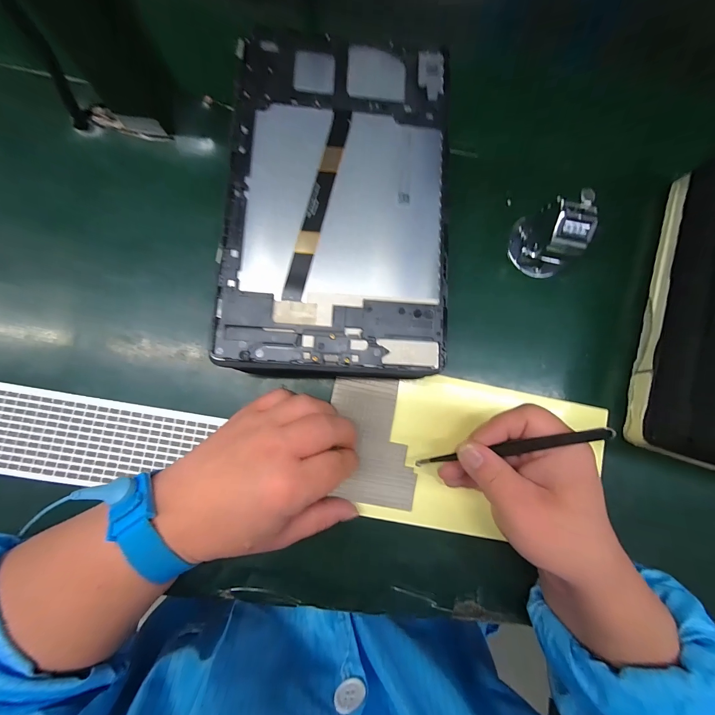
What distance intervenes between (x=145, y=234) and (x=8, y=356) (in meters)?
0.14

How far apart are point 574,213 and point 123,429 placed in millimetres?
375

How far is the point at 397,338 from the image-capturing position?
204mm

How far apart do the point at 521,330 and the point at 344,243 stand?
17.0 centimetres

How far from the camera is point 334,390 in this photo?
9.90 inches

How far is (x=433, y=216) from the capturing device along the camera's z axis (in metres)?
0.22

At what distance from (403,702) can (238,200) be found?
34.1 cm

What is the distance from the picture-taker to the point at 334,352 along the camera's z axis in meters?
0.20

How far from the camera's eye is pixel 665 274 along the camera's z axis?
27.1 centimetres

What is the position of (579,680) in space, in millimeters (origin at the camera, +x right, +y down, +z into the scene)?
(135, 196, 190)

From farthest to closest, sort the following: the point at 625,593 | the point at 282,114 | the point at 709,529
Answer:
1. the point at 709,529
2. the point at 282,114
3. the point at 625,593

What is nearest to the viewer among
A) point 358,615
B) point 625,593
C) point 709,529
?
point 625,593

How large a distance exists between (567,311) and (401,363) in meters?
0.18

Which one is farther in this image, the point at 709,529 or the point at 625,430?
the point at 709,529

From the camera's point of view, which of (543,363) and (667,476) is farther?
(667,476)

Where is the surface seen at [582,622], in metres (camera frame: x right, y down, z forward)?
(0.143, 0.169, 0.200)

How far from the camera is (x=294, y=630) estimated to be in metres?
0.24

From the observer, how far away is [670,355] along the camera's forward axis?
9.67 inches

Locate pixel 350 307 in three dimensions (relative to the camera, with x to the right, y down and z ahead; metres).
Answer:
(-0.005, -0.033, 0.205)

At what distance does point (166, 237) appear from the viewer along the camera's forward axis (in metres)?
0.27

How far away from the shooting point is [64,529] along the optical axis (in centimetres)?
19.2

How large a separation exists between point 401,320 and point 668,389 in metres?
0.22

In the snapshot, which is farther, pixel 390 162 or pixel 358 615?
pixel 358 615
